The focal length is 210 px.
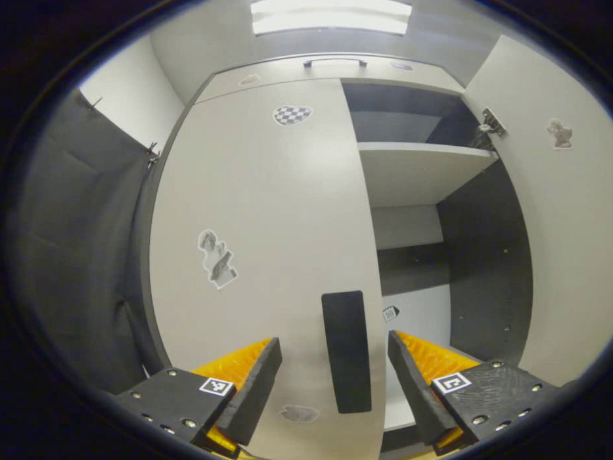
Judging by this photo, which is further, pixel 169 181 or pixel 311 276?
pixel 169 181

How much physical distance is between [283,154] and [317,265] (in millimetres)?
134

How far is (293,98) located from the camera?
0.236m

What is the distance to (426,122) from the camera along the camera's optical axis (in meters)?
0.363

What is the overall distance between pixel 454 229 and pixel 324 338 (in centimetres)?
40.7

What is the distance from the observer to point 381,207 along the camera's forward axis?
19.18 inches

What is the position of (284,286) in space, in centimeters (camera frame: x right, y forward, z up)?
(-1.9, 17.3, -5.5)

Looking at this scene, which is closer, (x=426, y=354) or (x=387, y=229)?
(x=426, y=354)

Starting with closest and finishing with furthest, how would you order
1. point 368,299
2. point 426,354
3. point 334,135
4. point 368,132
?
1. point 426,354
2. point 368,299
3. point 334,135
4. point 368,132

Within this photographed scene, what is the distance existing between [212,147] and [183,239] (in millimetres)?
133

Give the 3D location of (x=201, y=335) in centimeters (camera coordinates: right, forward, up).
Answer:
(-11.3, 17.3, -12.1)

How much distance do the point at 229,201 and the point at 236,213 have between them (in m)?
0.019

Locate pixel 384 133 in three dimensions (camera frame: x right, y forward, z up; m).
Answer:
(0.185, 0.442, 0.272)

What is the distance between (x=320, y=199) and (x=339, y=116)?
126 mm

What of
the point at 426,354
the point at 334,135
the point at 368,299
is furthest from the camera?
the point at 334,135

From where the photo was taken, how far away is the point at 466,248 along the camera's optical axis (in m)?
0.345

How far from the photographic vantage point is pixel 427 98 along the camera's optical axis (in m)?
0.277

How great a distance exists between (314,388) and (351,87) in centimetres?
47.7

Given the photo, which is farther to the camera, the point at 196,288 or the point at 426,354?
the point at 196,288

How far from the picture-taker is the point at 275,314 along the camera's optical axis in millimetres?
168

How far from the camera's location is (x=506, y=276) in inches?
8.65

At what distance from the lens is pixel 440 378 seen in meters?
0.060

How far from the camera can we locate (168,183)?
0.227m
